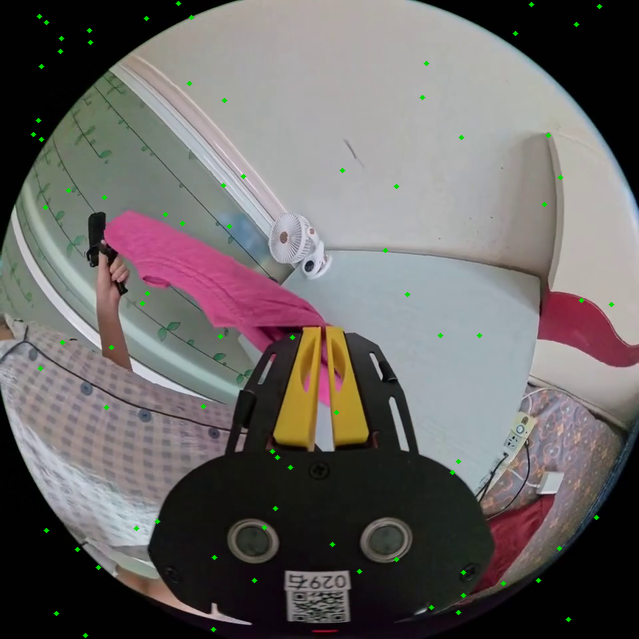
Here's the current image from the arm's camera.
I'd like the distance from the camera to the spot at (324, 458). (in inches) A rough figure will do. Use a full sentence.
Along the camera's viewing axis, the spot at (324, 458) is 2 inches out.
